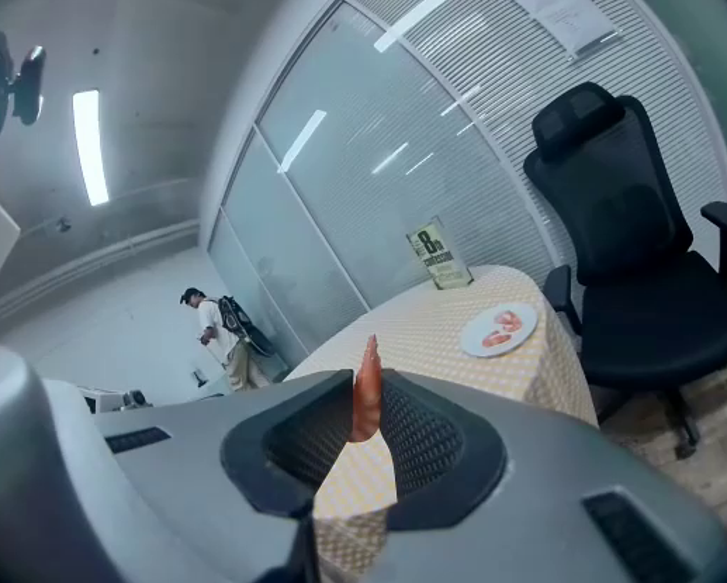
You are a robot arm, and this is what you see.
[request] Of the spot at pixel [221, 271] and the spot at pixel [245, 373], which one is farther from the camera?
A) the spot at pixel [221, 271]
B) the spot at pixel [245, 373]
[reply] A
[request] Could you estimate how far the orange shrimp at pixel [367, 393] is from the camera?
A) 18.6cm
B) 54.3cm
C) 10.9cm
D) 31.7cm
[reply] C
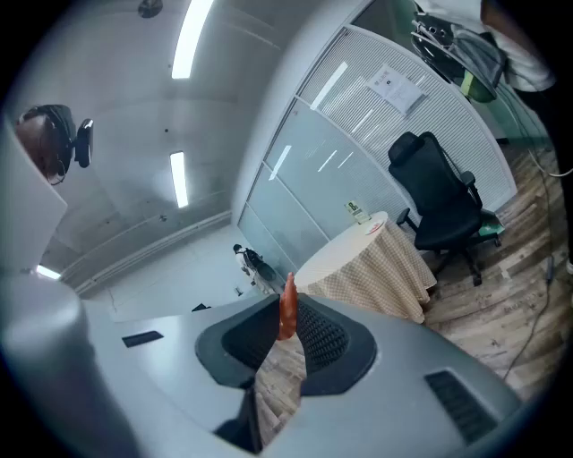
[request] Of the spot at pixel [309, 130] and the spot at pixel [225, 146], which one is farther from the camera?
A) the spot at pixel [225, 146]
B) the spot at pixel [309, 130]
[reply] A
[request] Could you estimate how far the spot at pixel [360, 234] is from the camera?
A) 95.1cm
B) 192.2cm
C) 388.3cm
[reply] A
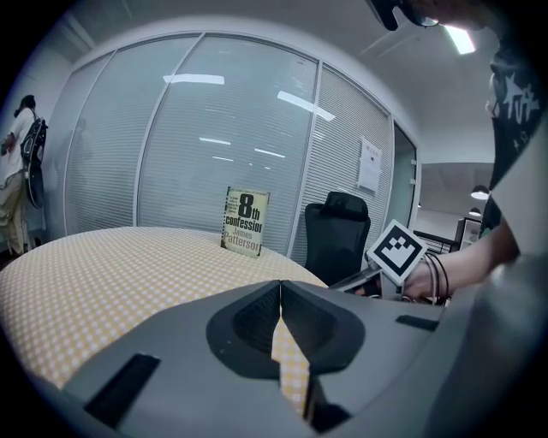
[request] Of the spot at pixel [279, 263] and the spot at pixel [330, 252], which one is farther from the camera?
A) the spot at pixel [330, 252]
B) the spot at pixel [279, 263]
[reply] A
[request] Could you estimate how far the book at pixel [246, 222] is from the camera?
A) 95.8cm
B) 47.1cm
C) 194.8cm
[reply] B
